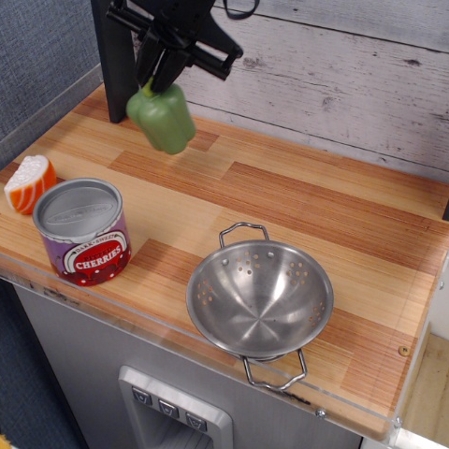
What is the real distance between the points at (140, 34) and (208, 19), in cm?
5.2
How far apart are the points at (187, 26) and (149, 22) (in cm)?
3.6
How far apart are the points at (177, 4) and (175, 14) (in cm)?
0.8
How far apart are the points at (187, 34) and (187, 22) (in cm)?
0.9
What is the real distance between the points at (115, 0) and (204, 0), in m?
0.071
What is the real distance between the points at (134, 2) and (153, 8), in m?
0.014
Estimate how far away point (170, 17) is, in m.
0.403
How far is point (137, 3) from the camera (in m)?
0.403
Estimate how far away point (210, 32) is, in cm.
42.3
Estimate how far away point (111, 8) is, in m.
0.415
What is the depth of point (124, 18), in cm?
41.9
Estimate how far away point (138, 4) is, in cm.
40.3
